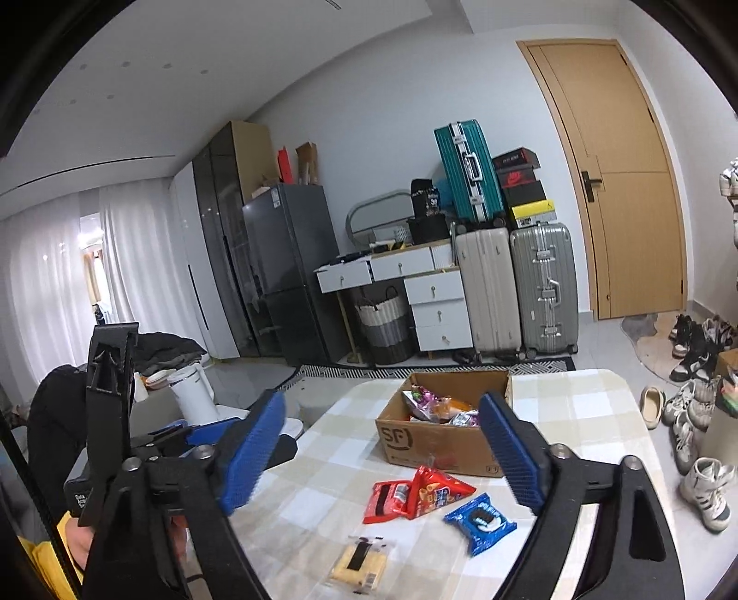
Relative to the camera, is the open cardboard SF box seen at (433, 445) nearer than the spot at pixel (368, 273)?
yes
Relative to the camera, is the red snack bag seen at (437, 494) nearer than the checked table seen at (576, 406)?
yes
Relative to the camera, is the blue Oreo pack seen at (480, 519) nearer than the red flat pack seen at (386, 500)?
yes
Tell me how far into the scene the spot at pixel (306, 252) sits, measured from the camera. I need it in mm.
2417 millimetres
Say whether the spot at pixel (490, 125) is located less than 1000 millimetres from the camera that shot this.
no
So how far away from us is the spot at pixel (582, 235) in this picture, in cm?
191.0 centimetres
